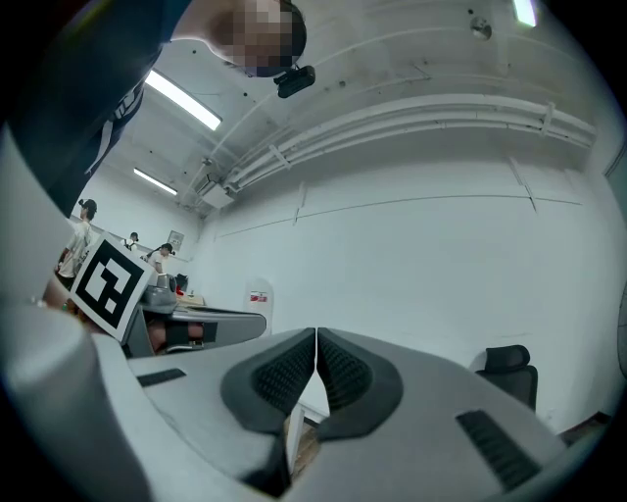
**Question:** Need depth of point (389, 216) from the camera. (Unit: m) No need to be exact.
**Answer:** 1.2

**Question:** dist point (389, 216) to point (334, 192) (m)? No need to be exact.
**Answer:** 0.7

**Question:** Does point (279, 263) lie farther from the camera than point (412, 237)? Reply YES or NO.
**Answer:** YES.

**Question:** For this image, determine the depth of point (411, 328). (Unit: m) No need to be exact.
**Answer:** 0.9

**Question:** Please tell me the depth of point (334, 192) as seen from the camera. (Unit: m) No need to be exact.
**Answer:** 1.7

